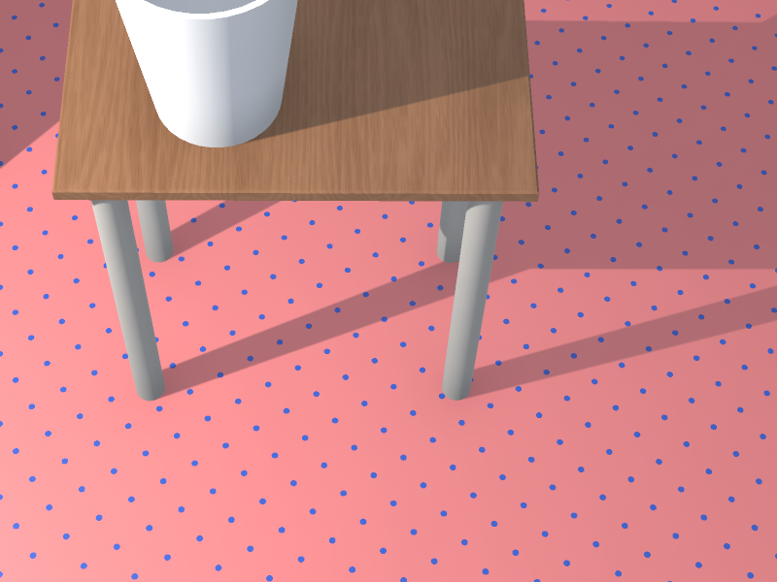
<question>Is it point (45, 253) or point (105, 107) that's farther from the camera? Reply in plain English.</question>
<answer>I think point (45, 253).</answer>
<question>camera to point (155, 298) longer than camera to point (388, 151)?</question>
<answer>Yes.</answer>
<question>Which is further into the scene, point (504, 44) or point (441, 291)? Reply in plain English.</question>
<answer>Point (441, 291) is more distant.</answer>
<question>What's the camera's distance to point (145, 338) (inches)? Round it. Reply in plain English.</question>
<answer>The camera is 32in from point (145, 338).</answer>
